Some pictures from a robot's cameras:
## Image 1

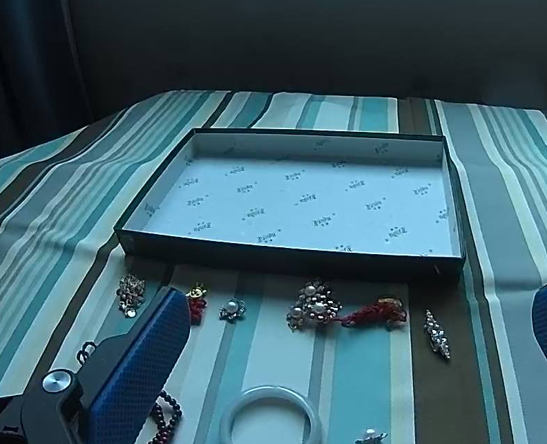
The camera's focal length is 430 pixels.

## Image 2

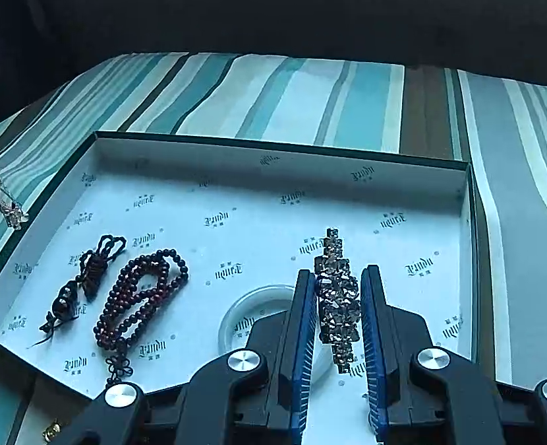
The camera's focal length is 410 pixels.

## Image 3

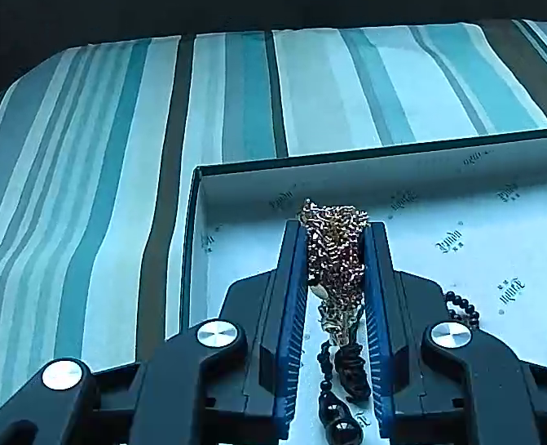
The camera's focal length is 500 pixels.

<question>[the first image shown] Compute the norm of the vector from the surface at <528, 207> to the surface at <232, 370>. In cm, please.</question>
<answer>34.8</answer>
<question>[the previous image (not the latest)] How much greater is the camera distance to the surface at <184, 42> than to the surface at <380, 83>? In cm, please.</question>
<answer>35.8</answer>
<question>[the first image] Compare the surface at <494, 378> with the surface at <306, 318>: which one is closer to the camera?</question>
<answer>surface at <494, 378></answer>
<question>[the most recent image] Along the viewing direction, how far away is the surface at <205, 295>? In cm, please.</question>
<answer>27.8</answer>
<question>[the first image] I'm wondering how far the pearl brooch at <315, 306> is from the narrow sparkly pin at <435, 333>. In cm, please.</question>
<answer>9.6</answer>
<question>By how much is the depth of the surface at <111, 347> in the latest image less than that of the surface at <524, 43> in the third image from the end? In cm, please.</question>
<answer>48.0</answer>
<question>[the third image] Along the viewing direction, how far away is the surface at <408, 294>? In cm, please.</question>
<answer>9.3</answer>
